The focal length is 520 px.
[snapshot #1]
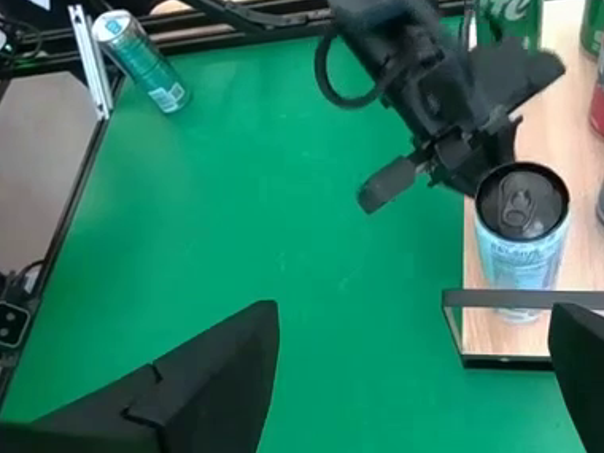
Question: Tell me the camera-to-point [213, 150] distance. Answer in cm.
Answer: 68

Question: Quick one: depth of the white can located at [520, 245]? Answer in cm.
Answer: 28

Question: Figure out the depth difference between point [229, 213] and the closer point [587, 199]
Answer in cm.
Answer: 19

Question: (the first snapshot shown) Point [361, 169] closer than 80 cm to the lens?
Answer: Yep.

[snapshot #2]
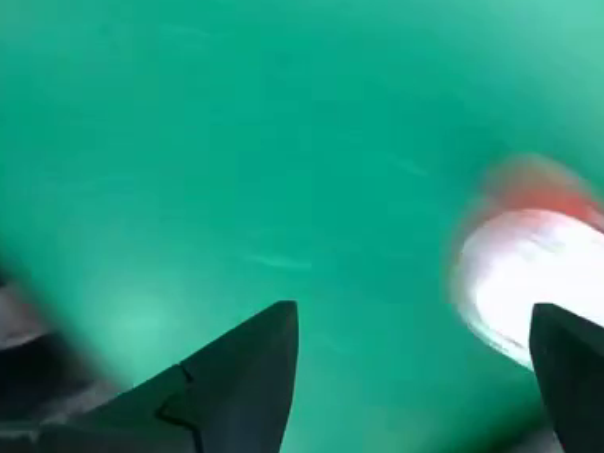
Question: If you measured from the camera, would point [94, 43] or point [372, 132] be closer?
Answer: point [372, 132]

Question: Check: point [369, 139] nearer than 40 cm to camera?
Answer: Yep.

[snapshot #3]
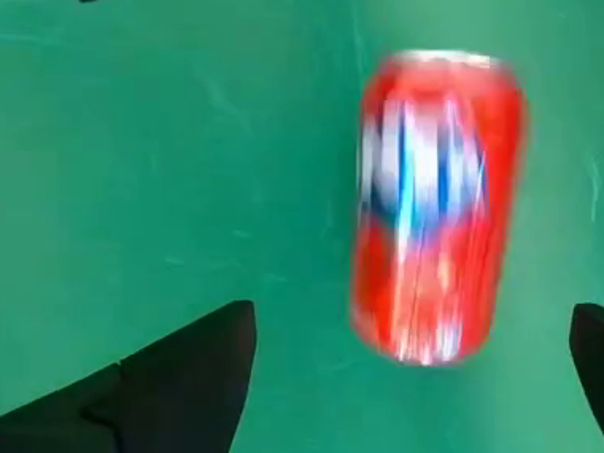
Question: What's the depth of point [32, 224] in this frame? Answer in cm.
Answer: 30

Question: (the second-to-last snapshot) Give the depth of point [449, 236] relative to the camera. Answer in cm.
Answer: 29

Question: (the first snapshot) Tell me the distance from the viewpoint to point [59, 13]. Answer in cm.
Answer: 91

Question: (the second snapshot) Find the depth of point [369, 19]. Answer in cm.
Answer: 28

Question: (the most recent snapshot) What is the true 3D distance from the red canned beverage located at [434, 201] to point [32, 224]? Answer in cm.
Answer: 24

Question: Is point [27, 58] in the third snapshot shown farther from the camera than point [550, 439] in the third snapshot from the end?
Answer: Nope.

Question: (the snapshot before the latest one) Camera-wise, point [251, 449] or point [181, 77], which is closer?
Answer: point [251, 449]

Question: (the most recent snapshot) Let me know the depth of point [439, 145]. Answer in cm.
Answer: 16

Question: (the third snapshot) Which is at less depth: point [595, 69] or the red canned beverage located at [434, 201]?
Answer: red canned beverage located at [434, 201]

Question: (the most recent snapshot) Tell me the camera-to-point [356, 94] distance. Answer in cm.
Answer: 27

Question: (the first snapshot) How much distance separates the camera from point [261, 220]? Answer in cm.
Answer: 60

